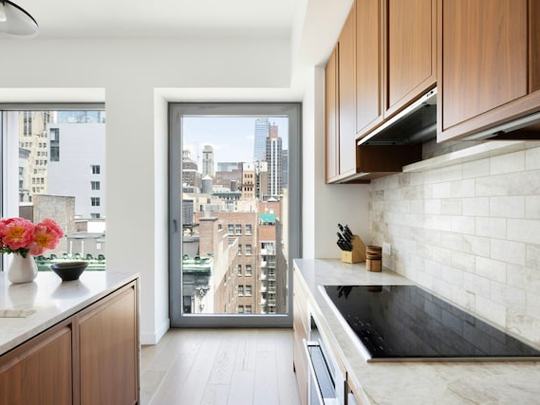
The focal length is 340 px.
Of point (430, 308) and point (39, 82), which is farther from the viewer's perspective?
point (39, 82)

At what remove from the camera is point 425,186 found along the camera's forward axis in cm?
182

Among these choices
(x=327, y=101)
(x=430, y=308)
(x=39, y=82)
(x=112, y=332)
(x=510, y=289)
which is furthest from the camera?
(x=39, y=82)

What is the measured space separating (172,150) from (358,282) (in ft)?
8.04

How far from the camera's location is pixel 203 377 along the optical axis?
2529 mm

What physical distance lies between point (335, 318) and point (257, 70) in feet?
8.18

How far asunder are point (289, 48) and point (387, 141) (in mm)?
1726

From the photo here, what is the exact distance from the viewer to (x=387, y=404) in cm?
72

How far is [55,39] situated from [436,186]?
3454 millimetres

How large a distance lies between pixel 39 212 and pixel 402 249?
3.67m

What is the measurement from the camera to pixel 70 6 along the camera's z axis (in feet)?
8.61

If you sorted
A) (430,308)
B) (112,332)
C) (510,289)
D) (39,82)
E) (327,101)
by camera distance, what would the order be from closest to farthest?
(510,289) < (430,308) < (112,332) < (327,101) < (39,82)

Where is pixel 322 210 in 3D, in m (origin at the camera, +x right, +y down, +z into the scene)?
(0.41, 0.06, 2.67)

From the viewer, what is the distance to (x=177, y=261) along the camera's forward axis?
140 inches

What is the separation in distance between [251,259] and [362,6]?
2.63 meters

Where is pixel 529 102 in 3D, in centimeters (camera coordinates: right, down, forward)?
(49, -19, 66)

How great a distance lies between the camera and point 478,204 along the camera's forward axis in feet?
4.53

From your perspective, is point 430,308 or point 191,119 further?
point 191,119

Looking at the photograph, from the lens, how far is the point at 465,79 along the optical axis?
870mm

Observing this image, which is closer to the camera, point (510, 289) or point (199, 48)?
point (510, 289)

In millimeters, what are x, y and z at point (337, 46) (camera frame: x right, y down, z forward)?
(442, -1025, 2251)

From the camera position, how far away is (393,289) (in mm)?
1756

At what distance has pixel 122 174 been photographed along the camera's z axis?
123 inches
